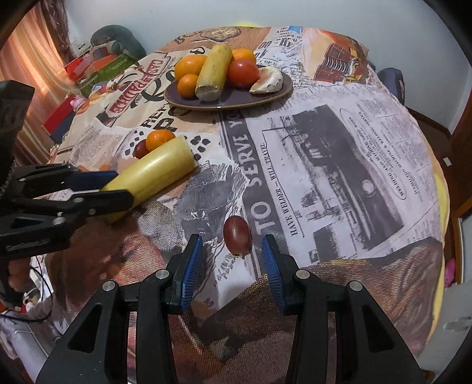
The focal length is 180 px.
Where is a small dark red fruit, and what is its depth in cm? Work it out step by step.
Pixel: (236, 232)
Opposite edges: (231, 216), (243, 256)
Span in pixels = √((243 − 231)² + (256 − 216)²) = 42 px
True span ≈ 2.9 cm
Depth = focal length × true span / span in pixels = 180 × 2.9 / 42 = 12.4 cm
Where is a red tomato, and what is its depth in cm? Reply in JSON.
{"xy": [243, 72], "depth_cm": 21.6}
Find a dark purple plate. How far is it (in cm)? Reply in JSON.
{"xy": [232, 97], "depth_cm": 22.8}
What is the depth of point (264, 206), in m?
0.145
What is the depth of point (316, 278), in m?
0.071
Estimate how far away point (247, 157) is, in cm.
17.1
